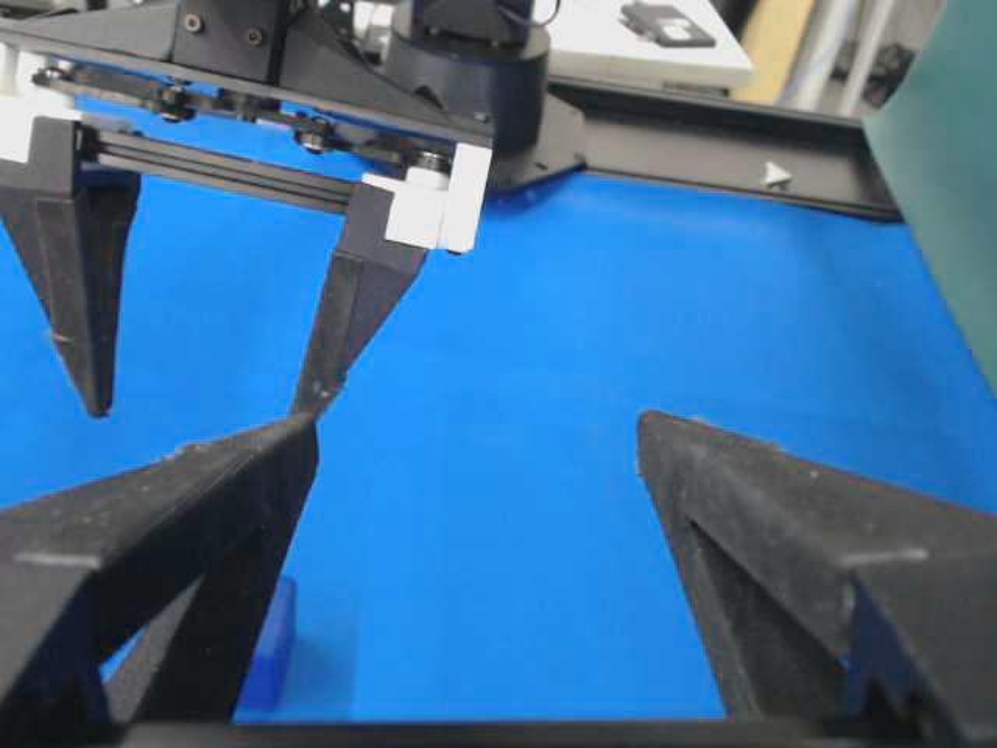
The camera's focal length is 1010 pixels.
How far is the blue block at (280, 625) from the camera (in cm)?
38.4
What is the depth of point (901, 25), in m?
2.75
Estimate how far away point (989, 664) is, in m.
0.08
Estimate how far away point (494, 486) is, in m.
0.52
